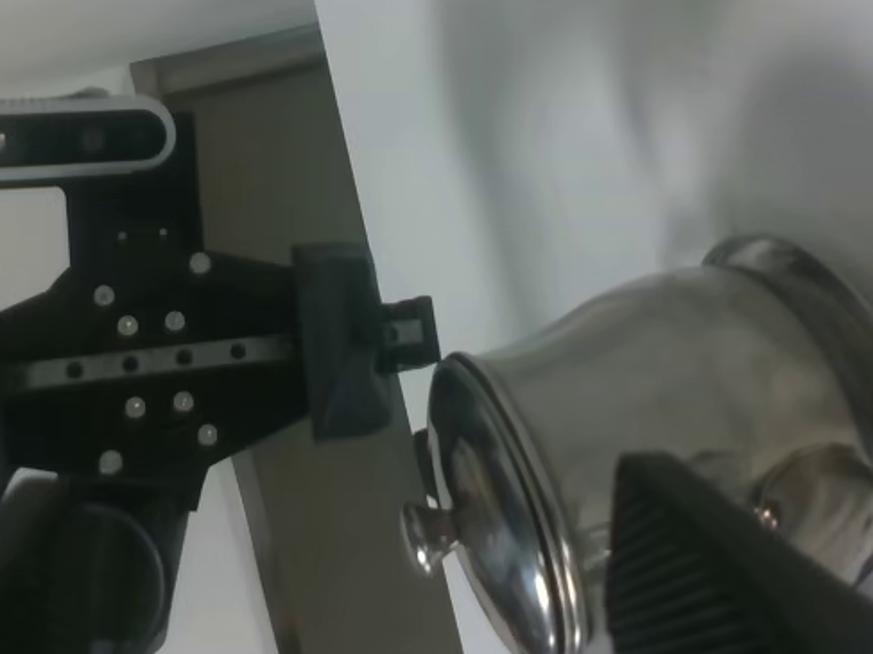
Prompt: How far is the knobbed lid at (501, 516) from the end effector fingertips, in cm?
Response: 12.4 cm.

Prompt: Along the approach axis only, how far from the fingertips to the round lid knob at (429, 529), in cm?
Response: 10.6 cm.

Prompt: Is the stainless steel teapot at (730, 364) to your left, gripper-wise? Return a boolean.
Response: False

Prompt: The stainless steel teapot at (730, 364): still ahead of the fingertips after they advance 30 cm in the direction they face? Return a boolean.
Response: False

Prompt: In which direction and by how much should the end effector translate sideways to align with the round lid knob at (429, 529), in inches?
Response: 1.0 in right.

